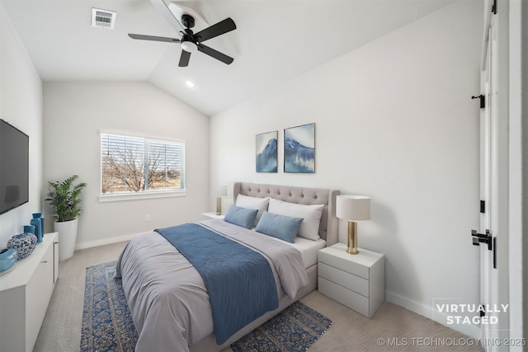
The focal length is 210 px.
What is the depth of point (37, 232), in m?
2.291
